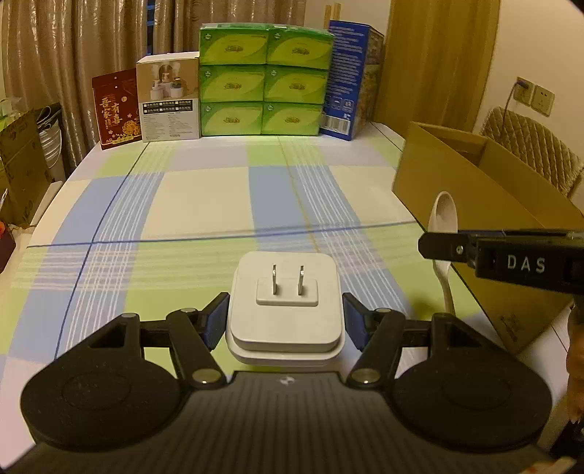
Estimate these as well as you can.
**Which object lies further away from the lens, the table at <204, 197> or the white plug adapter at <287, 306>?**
the table

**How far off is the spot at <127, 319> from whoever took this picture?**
8.4 cm

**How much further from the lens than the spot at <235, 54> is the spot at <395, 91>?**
25.6 cm

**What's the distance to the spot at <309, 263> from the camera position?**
14.5 cm

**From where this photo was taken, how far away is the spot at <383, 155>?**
56.7 cm

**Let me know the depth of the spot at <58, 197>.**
35.0 cm

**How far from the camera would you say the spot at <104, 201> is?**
35.5 cm

